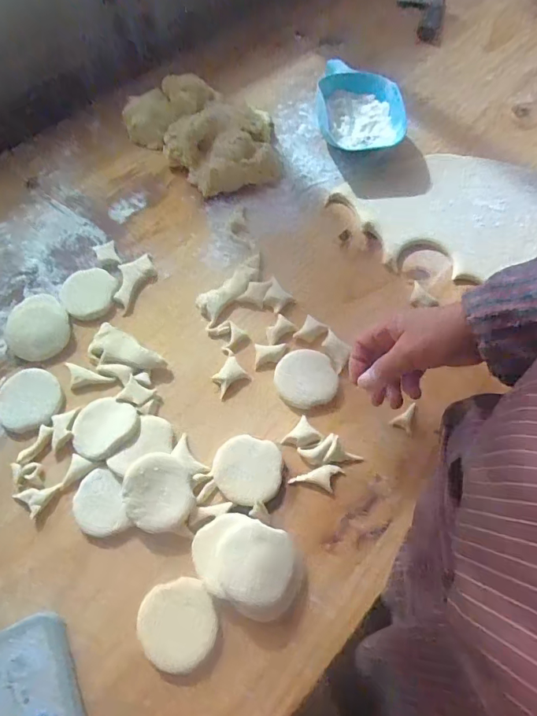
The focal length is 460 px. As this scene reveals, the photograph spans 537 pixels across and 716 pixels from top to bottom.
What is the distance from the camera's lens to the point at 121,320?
58.8cm

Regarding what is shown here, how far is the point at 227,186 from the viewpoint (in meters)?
0.681

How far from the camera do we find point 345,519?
480 mm

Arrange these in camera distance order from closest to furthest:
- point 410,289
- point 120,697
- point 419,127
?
point 120,697 → point 410,289 → point 419,127

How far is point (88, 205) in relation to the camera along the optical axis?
2.211 feet

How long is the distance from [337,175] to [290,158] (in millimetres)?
80

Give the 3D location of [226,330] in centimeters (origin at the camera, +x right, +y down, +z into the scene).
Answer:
(-5.2, -3.5, 57.5)

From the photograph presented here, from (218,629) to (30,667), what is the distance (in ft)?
0.537

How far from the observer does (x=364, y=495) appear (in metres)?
0.490

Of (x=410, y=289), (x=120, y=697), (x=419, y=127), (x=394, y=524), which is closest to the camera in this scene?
(x=120, y=697)

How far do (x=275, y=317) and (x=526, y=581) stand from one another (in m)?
0.435

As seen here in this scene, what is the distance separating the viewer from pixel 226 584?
1.393 ft

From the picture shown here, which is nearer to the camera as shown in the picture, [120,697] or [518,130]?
[120,697]

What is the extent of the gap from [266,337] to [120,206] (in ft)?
1.012

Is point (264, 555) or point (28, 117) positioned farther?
point (28, 117)

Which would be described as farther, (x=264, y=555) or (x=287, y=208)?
(x=287, y=208)

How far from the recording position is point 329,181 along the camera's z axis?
696mm

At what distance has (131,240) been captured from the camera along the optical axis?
0.646 metres

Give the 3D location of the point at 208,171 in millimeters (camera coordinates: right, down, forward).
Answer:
(-88, -272, 675)

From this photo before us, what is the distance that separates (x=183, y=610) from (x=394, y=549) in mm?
214

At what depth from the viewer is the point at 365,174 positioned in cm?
71.2

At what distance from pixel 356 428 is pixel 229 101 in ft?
1.718

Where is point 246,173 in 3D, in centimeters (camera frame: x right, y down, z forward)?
(-3.3, -26.9, 67.2)
